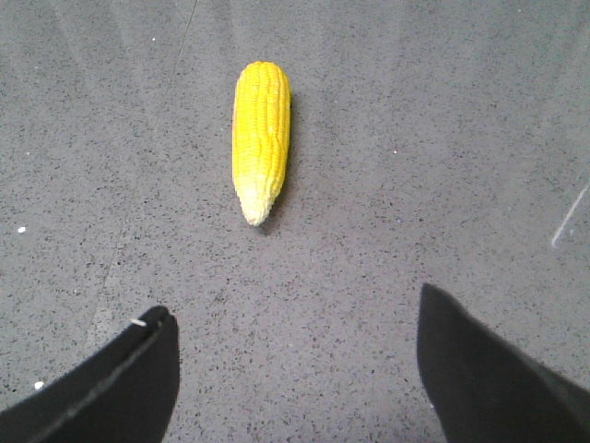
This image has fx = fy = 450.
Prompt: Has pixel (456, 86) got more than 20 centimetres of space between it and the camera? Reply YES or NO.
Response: YES

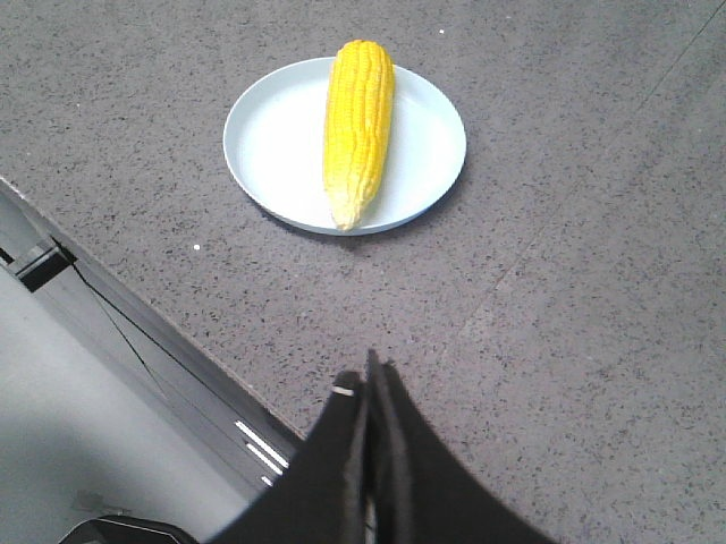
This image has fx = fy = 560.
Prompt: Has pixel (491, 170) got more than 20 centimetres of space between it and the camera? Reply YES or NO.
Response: YES

